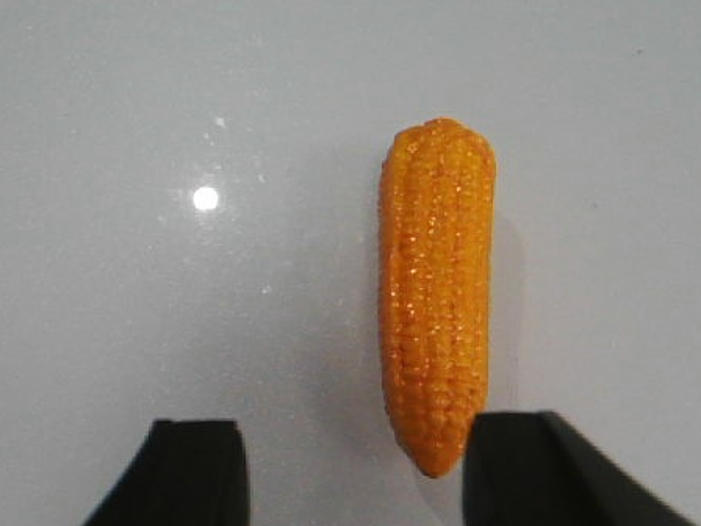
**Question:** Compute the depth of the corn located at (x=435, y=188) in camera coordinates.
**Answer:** 28.2 centimetres

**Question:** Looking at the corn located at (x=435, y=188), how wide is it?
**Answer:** 3.8 centimetres

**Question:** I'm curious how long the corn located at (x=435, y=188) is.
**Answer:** 13.3 centimetres

